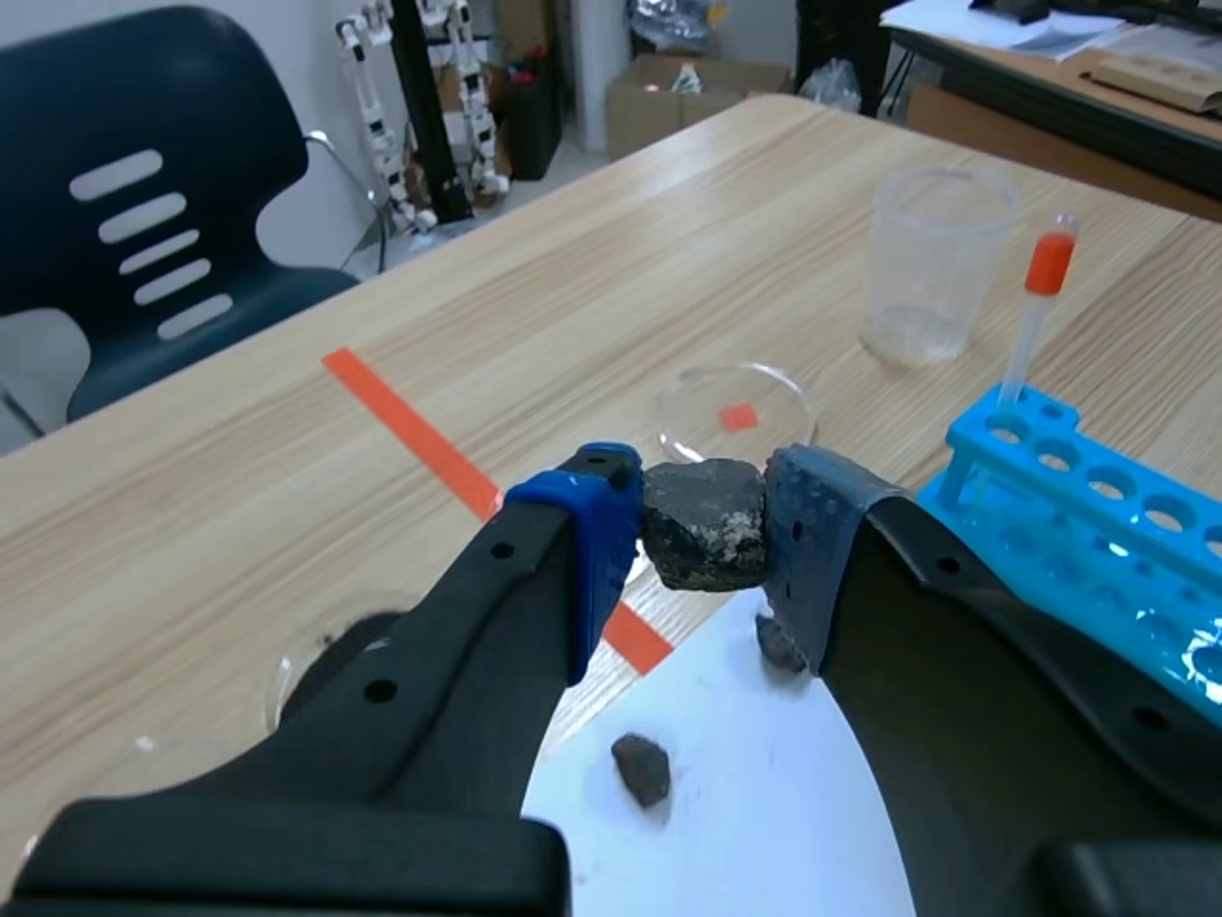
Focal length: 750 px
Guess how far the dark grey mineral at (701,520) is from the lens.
Roughly 13.6 cm.
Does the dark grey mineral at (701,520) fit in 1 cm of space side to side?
No.
